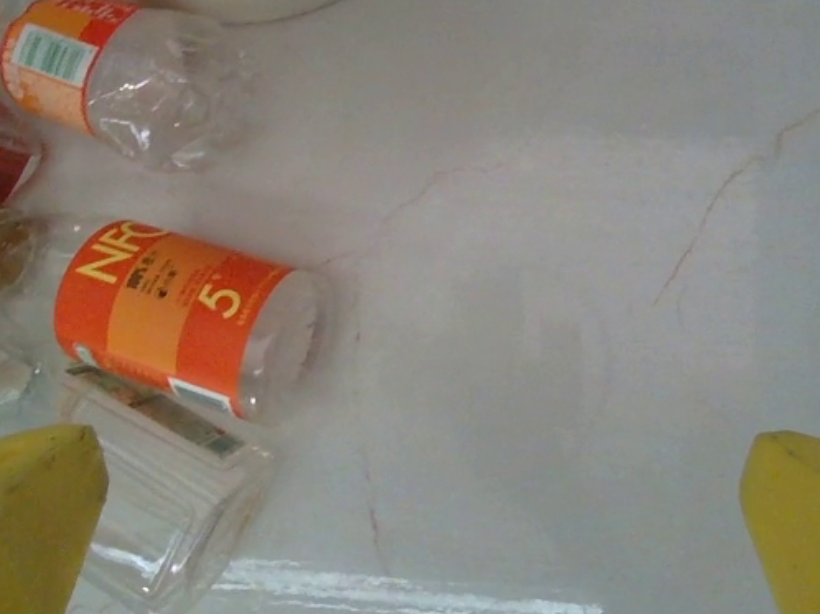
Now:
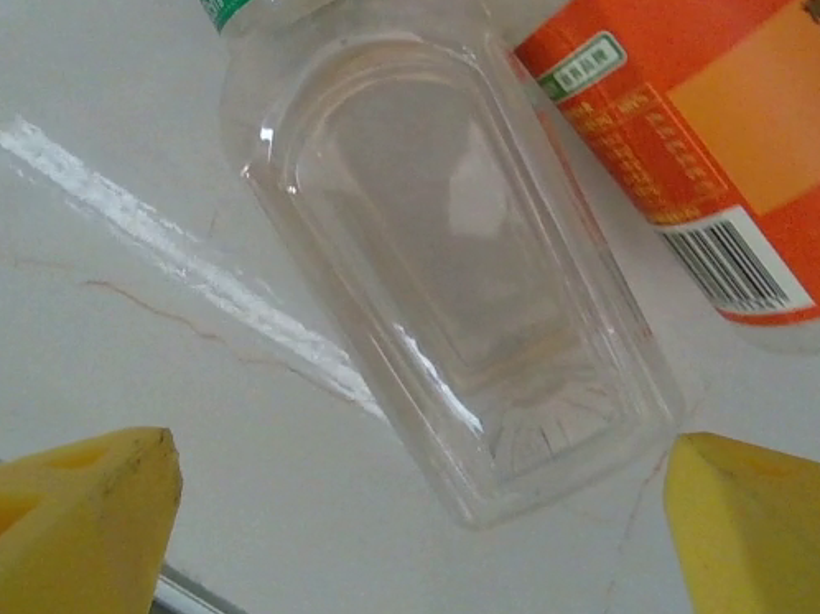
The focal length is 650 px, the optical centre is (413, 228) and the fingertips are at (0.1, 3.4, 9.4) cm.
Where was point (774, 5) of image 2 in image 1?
[113, 295]
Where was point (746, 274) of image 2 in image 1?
[208, 399]
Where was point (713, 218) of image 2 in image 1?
[171, 386]
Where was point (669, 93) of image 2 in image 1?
[108, 351]
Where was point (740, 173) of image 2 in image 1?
[156, 364]
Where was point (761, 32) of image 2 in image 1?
[115, 307]
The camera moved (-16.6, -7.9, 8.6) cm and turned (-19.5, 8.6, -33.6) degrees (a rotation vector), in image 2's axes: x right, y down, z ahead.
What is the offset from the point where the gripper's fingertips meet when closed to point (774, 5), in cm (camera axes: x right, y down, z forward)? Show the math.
Same point in image 1: (113, 295)
Lens distortion: small
With the camera's turn undone = (113, 295) rotated by (19.5, -8.6, 33.6) degrees = (47, -163)
Shift in x = 47 − 774 = -727 px
Pixels from centre = 47 − 413 = -366 px
Depth = (focal length × move right − pixels from centre × move ahead) / shift = (650 × (-16.6) − (-366) × 8.6) / (-727) = (-10790 − (-3147.6)) / (-727) = -7642.4 / (-727) = 10.5 cm
Right of the camera = (x − centre x) × depth / focal length = (774 − 413) × 10.5 / 650 = 5.8 cm
Down from the camera = (y − centre y) × depth / focal length = (5 − 228) × 10.5 / 650 = -3.6 cm
Offset = (right, down, depth) − fingertips = (5.8, -3.6, 10.5) − (0.1, 3.4, 9.4) = (5.7, -7.0, 1.1) cm
Would closing now pinch that exact spot? no
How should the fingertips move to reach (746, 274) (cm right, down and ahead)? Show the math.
Same point in image 1: (208, 399)
Lens distortion: small
With the camera's turn undone = (208, 399) rotated by (19.5, -8.6, 33.6) degrees = (98, 9)
Shift in x = 98 − 746 = -648 px
Pixels from centre = 98 − 413 = -315 px
Depth = (focal length × move right − pixels from centre × move ahead) / shift = (650 × (-16.6) − (-315) × 8.6) / (-648) = (-10790 − (-2709)) / (-648) = -8081 / (-648) = 12.5 cm
Right of the camera = (x − centre x) × depth / focal length = (746 − 413) × 12.5 / 650 = 6.4 cm
Down from the camera = (y − centre y) × depth / focal length = (274 − 228) × 12.5 / 650 = 0.9 cm
Offset = (right, down, depth) − fingertips = (6.4, 0.9, 12.5) − (0.1, 3.4, 9.4) = (6.3, -2.5, 3.1) cm
Would closing now pinch that exact spot? no
